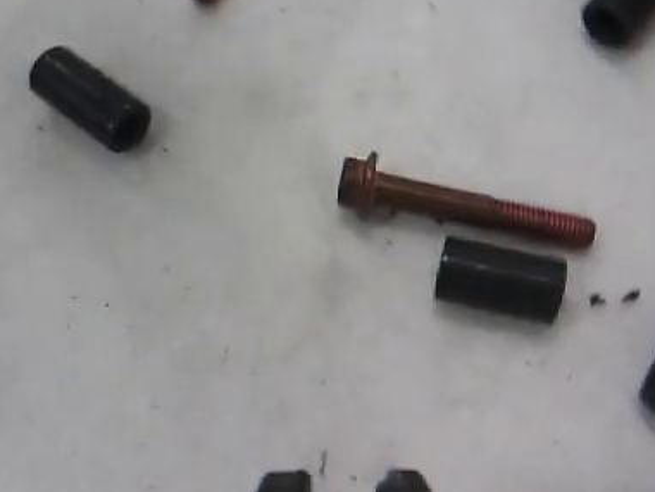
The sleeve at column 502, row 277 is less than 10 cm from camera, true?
no
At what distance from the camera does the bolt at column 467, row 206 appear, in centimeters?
Depth: 23.7 cm.
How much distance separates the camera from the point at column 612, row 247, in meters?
I'd estimate 0.241 m.
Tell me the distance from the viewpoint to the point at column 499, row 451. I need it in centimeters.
Its depth is about 22.6 cm.
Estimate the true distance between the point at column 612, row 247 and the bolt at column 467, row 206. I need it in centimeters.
It comes to 4.4 cm.
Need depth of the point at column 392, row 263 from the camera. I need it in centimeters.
Its depth is about 24.1 cm.
